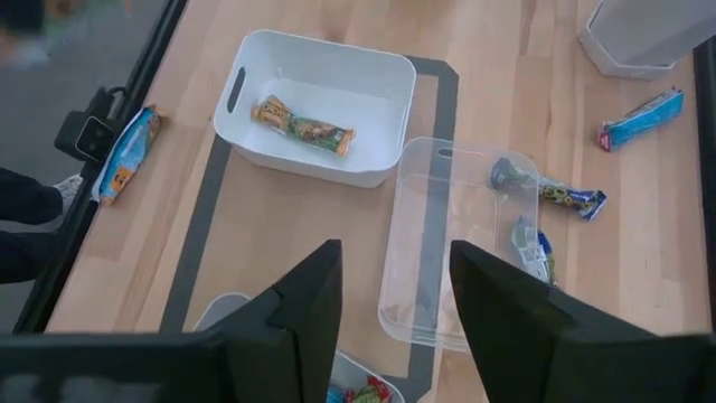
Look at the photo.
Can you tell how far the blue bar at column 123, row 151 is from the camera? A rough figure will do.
43cm
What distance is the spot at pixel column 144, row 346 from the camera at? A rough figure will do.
3cm
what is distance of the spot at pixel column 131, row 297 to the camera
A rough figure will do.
40cm
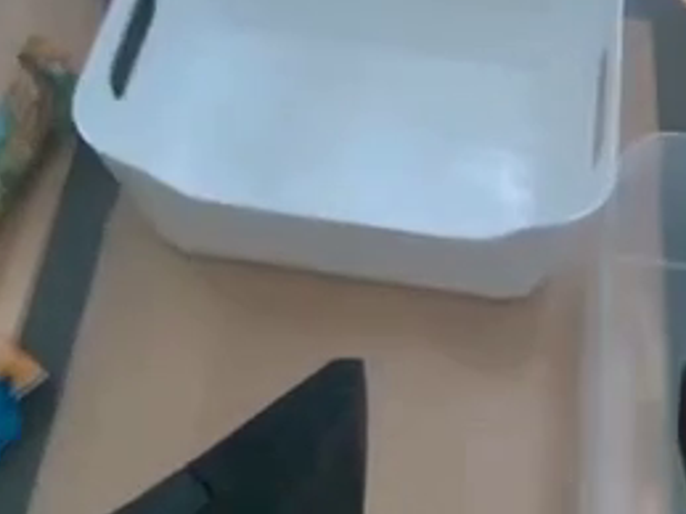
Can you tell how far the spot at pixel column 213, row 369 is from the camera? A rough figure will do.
36cm
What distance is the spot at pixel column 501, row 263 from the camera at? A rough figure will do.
33cm
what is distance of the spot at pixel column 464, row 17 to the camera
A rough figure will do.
40cm
